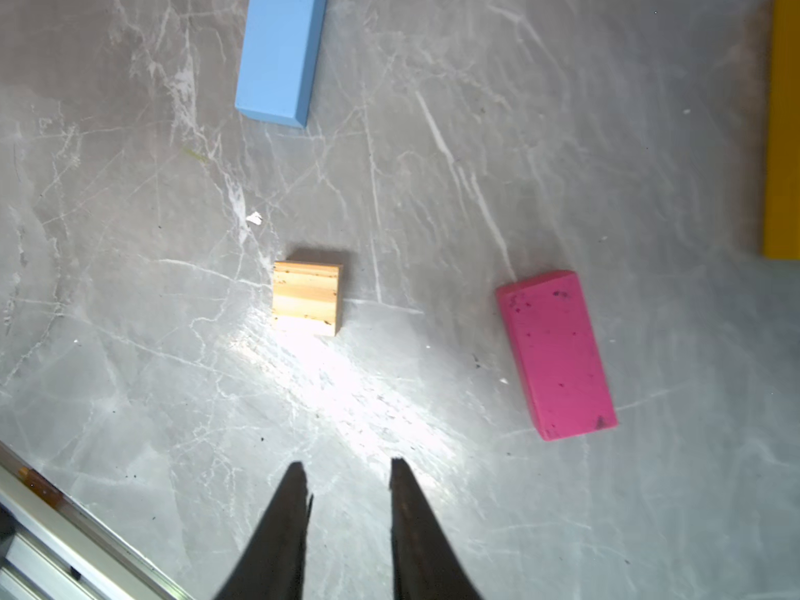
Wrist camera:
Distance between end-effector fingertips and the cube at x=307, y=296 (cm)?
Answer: That's about 7.7 centimetres.
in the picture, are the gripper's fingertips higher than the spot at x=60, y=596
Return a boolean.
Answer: True.
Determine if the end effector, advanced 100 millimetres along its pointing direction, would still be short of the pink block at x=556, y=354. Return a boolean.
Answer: false
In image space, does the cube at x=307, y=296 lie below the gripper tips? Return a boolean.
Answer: False.
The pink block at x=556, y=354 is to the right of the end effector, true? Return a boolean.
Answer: true
